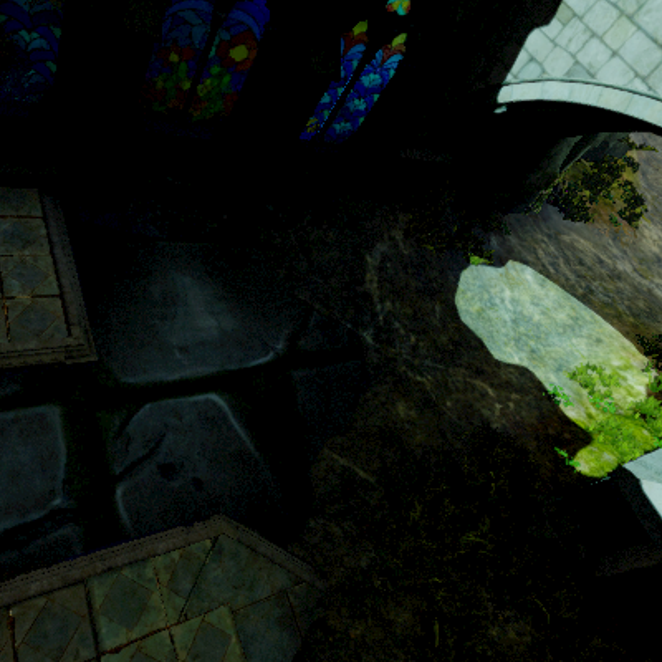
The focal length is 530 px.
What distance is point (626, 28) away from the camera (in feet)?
28.8

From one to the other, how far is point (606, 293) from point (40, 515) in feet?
51.1

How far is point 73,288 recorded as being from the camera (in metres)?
7.91

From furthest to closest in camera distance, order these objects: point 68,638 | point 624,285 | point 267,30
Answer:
point 624,285
point 267,30
point 68,638

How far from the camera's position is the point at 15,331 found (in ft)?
22.9

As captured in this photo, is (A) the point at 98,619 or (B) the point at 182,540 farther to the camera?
(B) the point at 182,540

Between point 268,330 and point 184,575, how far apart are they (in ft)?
14.9

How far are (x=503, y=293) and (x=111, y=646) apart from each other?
11.5 meters

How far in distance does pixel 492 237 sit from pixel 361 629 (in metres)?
11.2

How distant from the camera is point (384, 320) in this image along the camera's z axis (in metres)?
11.3

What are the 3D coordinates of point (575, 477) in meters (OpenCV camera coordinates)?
(4.46, 2.71, 10.58)

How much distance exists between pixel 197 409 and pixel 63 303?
2.61m

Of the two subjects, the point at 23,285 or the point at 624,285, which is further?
the point at 624,285

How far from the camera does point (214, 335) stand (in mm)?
9107

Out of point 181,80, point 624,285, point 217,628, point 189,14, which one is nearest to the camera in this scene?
point 217,628

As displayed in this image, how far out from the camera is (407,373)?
431 inches

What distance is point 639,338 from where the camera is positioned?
15.1 metres

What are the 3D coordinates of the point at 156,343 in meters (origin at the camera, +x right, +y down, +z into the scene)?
(-2.89, 0.20, 8.40)

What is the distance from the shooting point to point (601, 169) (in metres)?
21.7

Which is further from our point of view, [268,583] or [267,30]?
[267,30]

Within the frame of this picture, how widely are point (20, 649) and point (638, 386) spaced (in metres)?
13.1

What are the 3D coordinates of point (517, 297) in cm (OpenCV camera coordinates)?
(465, -90, 1416)

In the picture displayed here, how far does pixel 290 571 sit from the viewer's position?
7.20 metres
